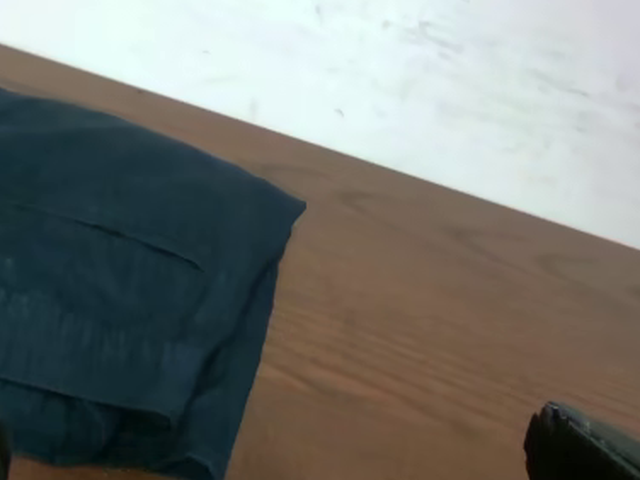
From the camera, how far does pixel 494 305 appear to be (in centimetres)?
45.4

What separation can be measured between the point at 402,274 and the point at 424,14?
0.829 ft

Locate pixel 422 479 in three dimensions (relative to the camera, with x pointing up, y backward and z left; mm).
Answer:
(-125, -293, -53)

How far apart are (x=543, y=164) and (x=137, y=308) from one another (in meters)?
0.476

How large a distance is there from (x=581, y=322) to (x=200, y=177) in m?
0.334

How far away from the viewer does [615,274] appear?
1.893 ft

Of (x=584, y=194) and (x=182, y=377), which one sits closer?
(x=182, y=377)

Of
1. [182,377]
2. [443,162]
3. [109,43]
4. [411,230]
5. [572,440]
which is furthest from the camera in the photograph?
[443,162]

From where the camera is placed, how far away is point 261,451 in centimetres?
27.1

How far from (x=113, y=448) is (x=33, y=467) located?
3.3 centimetres

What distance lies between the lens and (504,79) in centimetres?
55.5

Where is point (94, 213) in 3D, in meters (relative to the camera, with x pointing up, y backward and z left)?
(0.015, -0.300, 0.127)

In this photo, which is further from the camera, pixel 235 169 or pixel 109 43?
pixel 109 43

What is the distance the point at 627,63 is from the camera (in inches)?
21.44

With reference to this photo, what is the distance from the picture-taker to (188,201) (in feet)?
1.125

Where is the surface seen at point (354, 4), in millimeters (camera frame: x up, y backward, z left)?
(221, -520, -31)

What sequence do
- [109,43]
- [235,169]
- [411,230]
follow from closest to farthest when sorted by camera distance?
[235,169] < [411,230] < [109,43]

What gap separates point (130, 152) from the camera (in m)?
0.357

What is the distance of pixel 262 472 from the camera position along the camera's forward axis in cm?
26.2

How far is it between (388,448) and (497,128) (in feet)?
1.272

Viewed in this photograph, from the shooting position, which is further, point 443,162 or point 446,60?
point 443,162

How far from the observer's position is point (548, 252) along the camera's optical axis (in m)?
0.567

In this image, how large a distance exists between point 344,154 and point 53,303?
1.309 ft
